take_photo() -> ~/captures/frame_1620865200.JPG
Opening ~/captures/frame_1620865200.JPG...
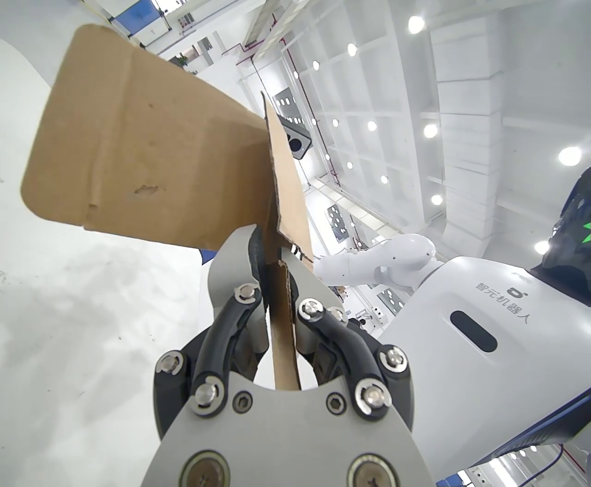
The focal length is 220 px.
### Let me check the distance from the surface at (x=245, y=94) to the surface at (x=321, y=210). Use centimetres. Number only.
525

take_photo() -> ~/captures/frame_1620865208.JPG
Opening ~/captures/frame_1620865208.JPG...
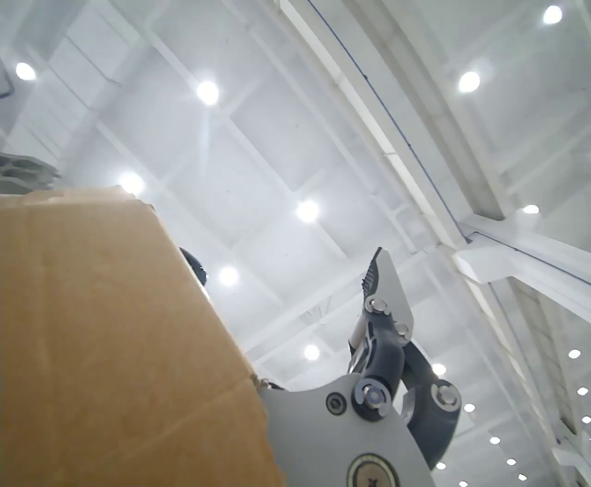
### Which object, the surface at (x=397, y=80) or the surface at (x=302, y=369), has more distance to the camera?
surface at (x=302, y=369)

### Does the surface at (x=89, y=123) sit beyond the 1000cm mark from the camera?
no

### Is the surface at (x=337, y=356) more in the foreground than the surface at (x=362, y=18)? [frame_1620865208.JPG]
no

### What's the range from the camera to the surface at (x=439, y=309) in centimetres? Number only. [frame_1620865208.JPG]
637

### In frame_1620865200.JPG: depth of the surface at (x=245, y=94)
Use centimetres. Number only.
811

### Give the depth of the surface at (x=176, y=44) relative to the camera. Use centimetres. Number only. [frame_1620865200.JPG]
558

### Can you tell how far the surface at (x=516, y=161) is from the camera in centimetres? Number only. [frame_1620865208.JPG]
485

